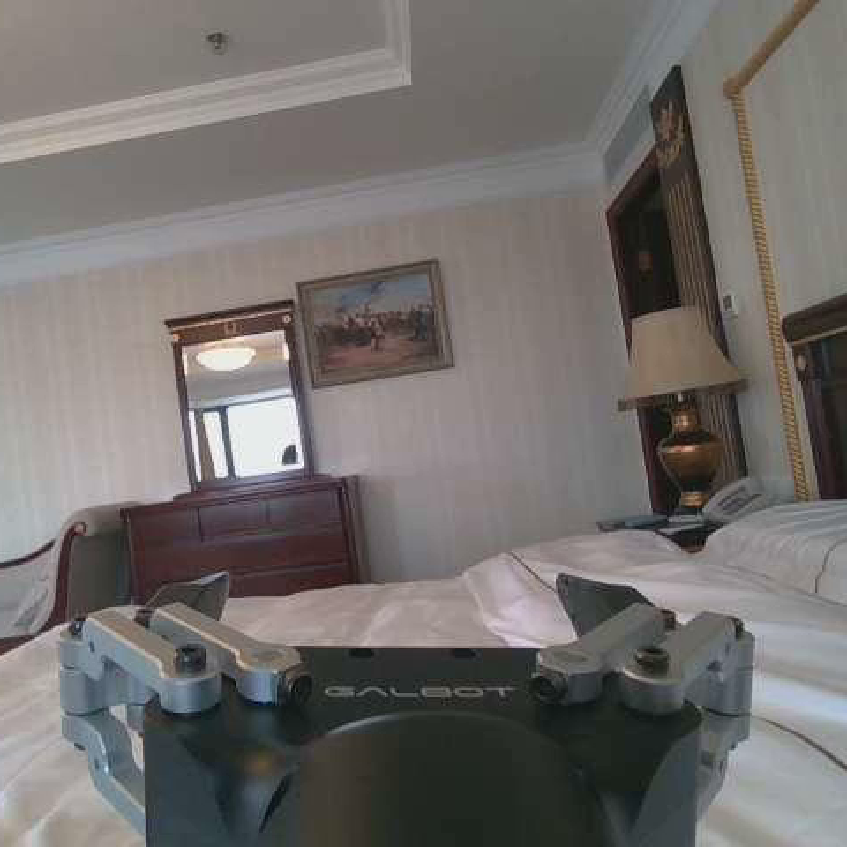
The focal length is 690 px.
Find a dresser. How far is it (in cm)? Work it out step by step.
Position in the image: (286, 537)
Edge pixels: (130, 556), (358, 528)
Size in the image = sqrt((358 - 130)^2 + (556 - 528)^2) = 230 px
True size ≈ 111.6 cm
Depth = focal length * true size / size in the image = 690 * 111.6 / 230 = 334.8 cm
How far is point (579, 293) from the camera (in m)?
3.614
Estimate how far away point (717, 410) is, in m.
2.547
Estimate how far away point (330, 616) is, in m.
1.444
